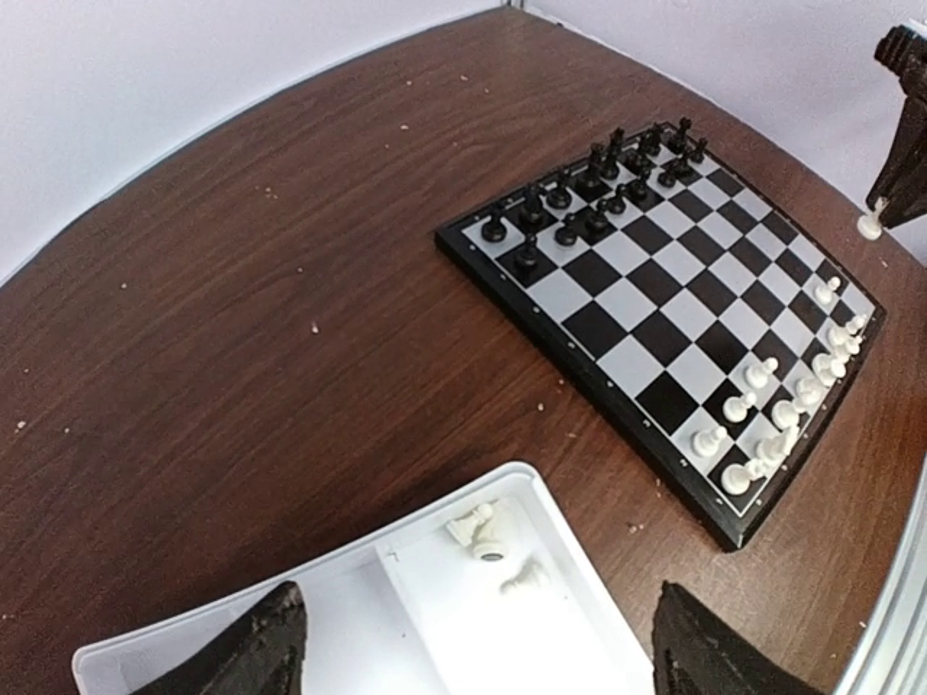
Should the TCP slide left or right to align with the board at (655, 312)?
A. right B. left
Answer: A. right
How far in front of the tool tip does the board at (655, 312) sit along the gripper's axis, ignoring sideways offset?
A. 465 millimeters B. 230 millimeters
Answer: B. 230 millimeters
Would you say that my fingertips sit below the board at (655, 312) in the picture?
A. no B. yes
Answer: B. yes
